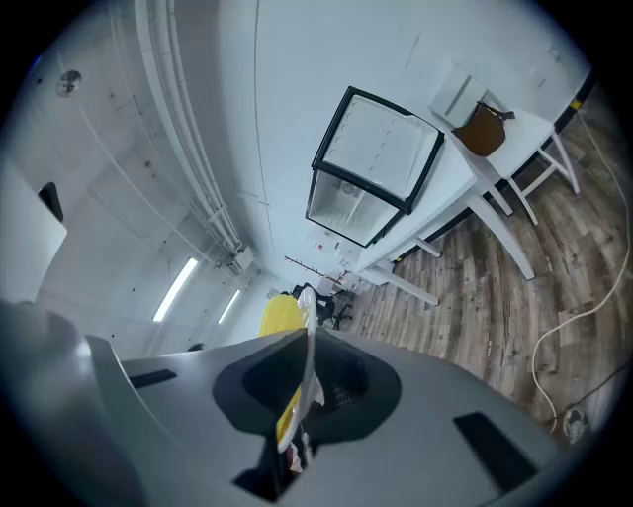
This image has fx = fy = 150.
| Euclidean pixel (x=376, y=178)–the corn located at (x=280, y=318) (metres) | 0.62 |
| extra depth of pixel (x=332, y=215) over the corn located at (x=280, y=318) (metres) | 0.83 |
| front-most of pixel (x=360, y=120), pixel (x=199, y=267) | pixel (x=360, y=120) |
